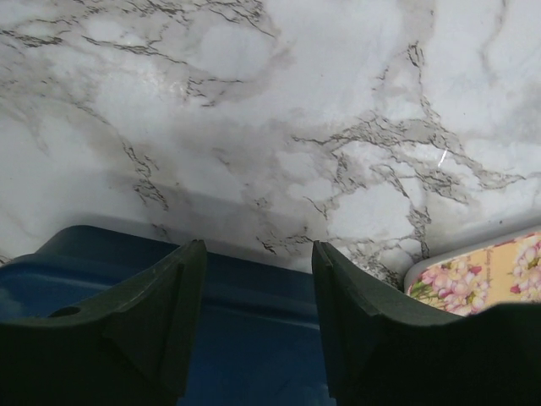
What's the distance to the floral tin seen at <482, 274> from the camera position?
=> 9.3 inches
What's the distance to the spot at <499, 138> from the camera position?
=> 8.1 inches
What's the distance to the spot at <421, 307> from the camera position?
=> 3.0 inches
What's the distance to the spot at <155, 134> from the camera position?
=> 6.9 inches
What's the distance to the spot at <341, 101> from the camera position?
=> 7.2 inches
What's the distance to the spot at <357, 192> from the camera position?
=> 8.0 inches
